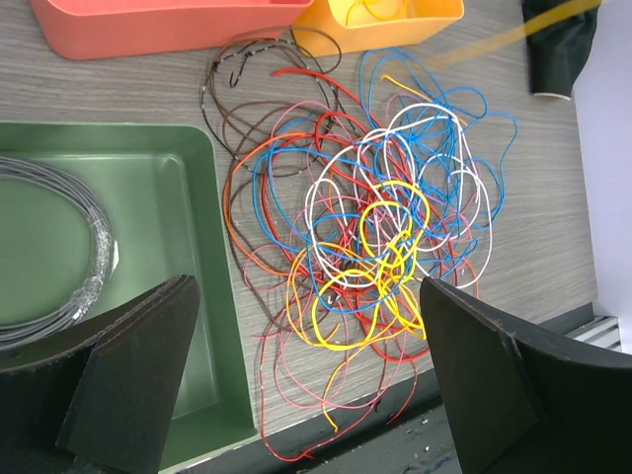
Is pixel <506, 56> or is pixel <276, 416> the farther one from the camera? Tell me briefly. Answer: Pixel <506, 56>, by depth.
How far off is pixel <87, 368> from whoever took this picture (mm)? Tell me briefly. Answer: Roughly 77 mm from the viewpoint.
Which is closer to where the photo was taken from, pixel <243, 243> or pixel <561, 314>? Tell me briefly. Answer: That's pixel <243, 243>.
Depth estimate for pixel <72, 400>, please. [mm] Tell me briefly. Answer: Roughly 72 mm from the viewpoint.
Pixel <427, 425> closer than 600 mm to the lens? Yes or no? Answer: Yes.
